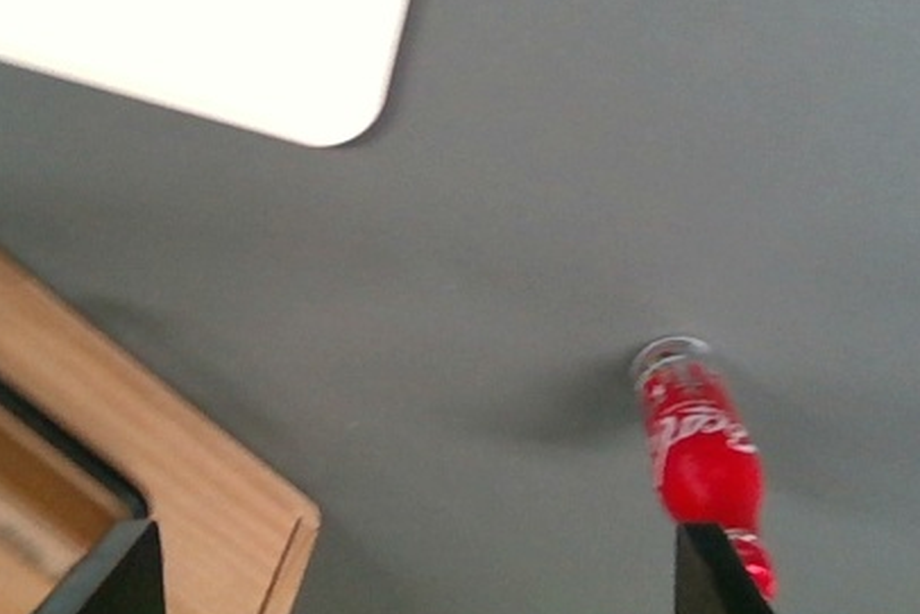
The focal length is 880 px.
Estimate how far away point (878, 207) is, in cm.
49.2
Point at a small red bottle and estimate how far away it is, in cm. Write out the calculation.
Location: (703, 454)
Endpoints: (653, 481), (760, 460)
Size in pixels = sqrt((760 - 653)^2 + (481 - 460)^2) = 109 px
Actual size ≈ 5.2 cm
Distance from the camera = focal length * actual size / size in pixels = 880 * 5.2 / 109 = 42.0 cm
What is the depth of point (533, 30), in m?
0.472
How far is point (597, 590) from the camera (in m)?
0.592
